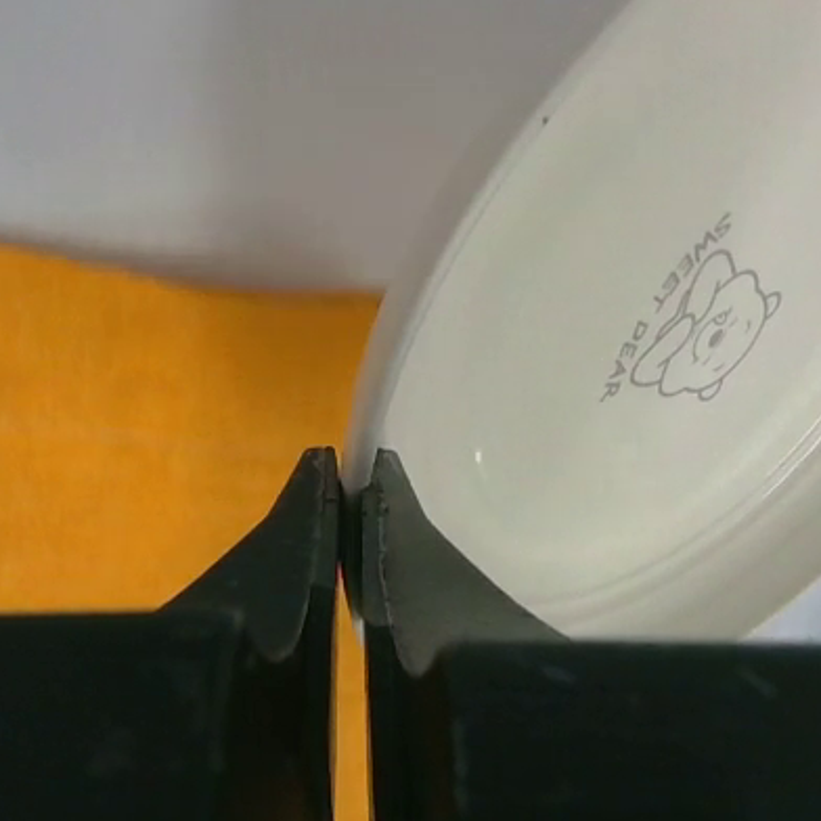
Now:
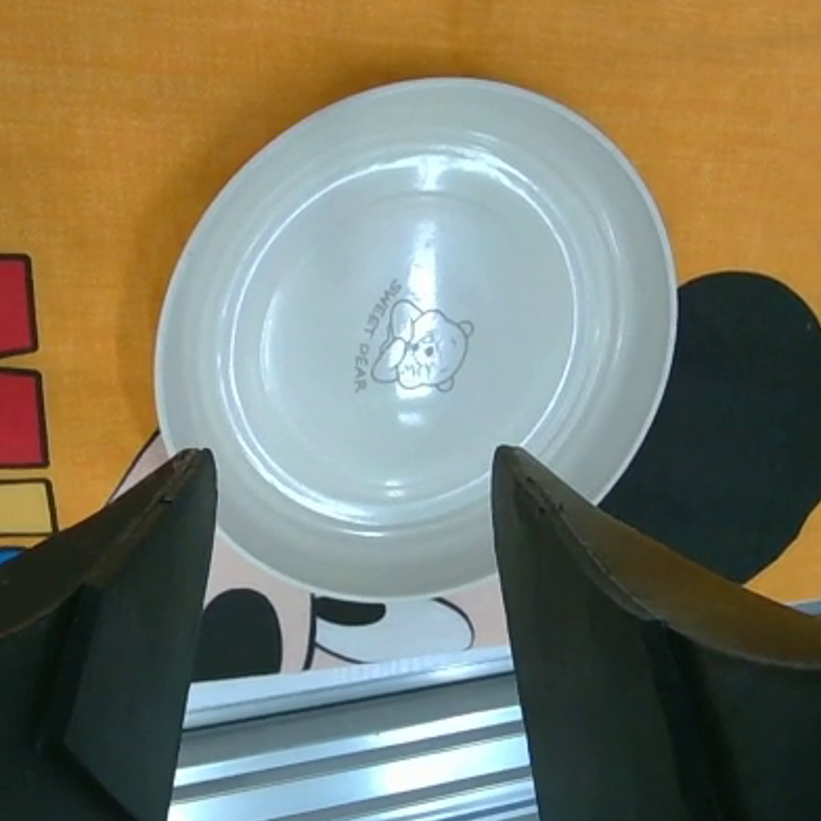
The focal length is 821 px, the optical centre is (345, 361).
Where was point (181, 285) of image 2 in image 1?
out of view
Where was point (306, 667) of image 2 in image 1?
out of view
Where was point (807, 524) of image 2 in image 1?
out of view
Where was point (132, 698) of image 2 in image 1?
on the gripper
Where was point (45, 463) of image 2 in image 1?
out of view
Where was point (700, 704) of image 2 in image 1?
on the gripper
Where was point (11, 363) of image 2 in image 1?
out of view
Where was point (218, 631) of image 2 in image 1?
out of view
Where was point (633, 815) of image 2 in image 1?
on the gripper
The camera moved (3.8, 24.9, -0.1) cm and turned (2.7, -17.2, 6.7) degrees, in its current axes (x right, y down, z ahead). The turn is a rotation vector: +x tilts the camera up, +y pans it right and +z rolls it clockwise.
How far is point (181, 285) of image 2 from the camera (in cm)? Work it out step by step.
In image 1: out of view, so can't triangulate
Depth: about 26.3 cm
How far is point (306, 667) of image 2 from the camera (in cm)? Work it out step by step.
In image 1: out of view, so can't triangulate
Depth: about 35.3 cm
